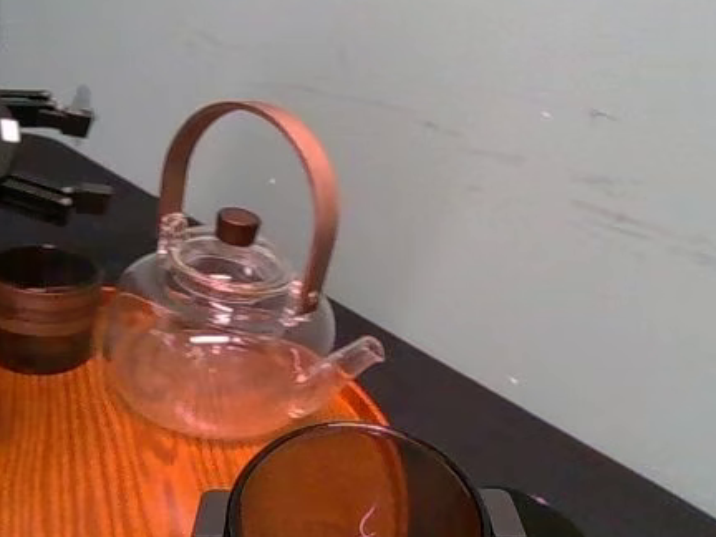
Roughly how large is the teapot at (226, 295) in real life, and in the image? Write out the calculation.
Real span ≈ 18.7 cm
Edge pixels: (180, 130), (265, 433)
Span in the image = √((265 - 180)² + (433 - 130)²) = 315 px
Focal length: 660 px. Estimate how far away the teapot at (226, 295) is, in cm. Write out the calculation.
Depth = focal length × real span / span in the image = 660 × 18.7 / 315 = 39.2 cm
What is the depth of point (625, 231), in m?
0.451
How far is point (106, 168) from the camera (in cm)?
83.3
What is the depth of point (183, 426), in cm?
37.5
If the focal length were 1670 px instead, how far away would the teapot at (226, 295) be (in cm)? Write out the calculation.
Depth = focal length × real span / span in the image = 1670 × 18.7 / 315 = 99.1 cm
